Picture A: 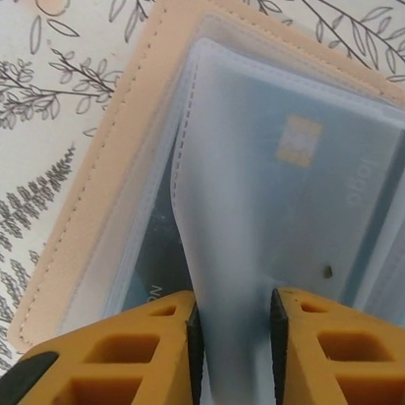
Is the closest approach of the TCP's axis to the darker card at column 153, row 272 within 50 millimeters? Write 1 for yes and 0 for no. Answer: 1
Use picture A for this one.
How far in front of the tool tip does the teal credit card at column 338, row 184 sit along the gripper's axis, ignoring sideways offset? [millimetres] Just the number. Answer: 18
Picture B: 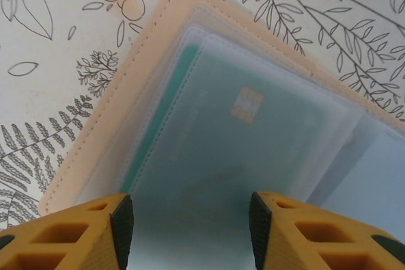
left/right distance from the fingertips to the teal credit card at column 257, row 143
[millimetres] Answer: 25 to the right
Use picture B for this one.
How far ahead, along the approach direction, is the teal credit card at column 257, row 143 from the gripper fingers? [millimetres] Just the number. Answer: 15
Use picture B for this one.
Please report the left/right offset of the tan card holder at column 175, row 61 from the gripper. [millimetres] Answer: 6 to the left
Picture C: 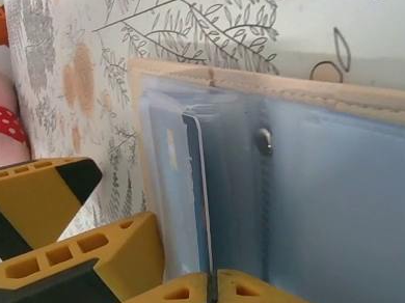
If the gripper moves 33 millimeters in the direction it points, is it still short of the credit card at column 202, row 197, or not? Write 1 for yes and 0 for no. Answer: 0
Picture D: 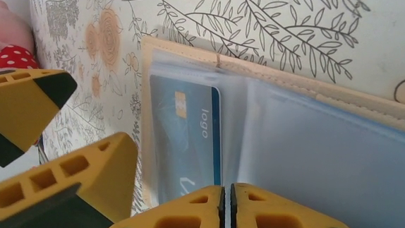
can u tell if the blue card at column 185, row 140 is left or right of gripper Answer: left
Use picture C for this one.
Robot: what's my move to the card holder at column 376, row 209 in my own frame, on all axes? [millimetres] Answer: 32 to the right, 25 up and 3 back
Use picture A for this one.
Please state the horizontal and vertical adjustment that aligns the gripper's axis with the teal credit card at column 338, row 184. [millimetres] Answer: 26 to the right and 24 up
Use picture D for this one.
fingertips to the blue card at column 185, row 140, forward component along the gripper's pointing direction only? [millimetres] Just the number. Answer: 42
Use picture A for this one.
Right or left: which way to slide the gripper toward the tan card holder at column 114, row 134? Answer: left
